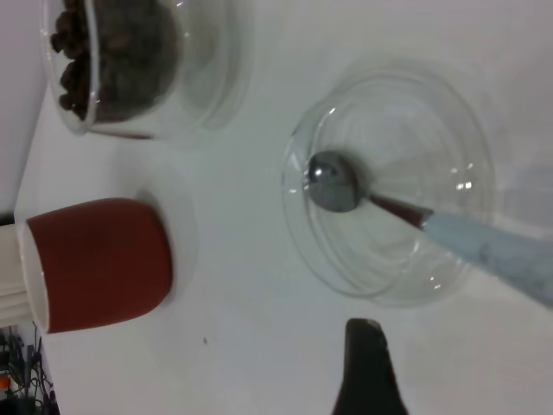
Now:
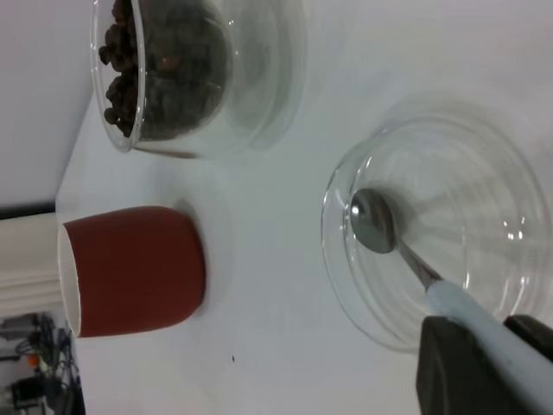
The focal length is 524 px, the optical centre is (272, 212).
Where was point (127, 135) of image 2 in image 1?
[82, 118]
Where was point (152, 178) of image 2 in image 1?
[112, 173]
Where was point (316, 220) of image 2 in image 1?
[278, 192]
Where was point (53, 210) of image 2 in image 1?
[12, 222]
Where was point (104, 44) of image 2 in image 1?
[55, 31]
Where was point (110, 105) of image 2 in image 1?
[64, 92]
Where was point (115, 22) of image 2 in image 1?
[65, 9]
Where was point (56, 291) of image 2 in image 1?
[22, 303]
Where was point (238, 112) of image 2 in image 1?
[194, 95]
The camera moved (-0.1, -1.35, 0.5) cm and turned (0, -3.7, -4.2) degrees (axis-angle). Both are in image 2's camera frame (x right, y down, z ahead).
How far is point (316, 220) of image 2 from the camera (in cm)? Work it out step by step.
In image 1: (278, 192)
Lens distortion: small
Corrected for the turn = (278, 192) rotated by (0, 3.7, 4.2) degrees = (313, 194)
Disparity in y = 194 − 220 = -26 px
Pixels from centre = 194 − 212 = -18 px
Depth = (focal length × move down − pixels from centre × move ahead) / disparity = (524 × (-1.35) − (-18) × 0.5) / (-26) = (-707.4 − (-9)) / (-26) = -698.4 / (-26) = 26.9 cm
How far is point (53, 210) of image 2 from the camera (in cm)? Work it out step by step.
In image 1: (12, 222)
Lens distortion: small
Corrected for the turn = (12, 222) rotated by (0, 3.7, 4.2) degrees = (53, 204)
Disparity in y = 204 − 210 = -6 px, too small to triangulate
Depth ≈ 101.7 cm
